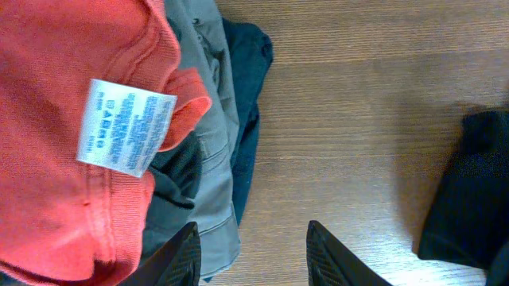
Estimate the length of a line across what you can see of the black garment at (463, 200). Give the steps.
Real span ≈ 15.6 cm
Endpoints: (463, 120), (463, 264)
Span in the image = 264 - 120 = 144 px
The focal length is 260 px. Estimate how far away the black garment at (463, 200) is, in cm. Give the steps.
Depth = focal length * real span / span in the image = 260 * 15.6 / 144 = 28.2 cm
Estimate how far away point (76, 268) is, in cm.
13.1
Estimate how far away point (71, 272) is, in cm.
12.9
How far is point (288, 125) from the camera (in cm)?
28.1
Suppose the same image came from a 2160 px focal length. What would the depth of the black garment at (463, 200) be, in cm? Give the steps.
Depth = focal length * real span / span in the image = 2160 * 15.6 / 144 = 234.0 cm
